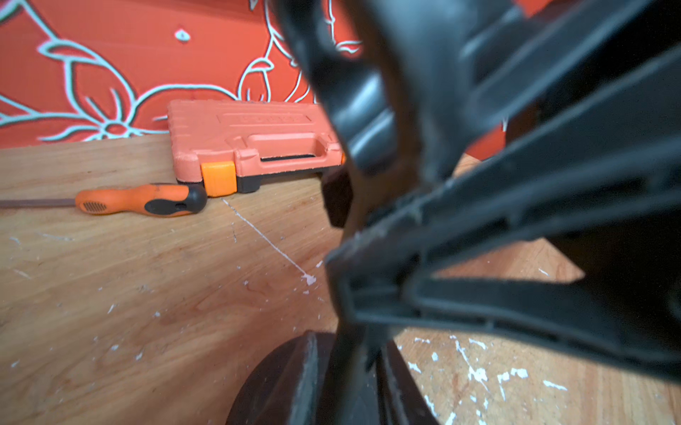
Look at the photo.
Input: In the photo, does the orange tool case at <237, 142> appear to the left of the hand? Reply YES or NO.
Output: YES
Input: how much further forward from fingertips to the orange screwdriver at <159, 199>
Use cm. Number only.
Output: 15.6
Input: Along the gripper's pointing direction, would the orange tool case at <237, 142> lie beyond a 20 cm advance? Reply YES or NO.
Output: YES
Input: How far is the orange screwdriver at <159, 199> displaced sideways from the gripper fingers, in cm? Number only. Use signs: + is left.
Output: 18.8
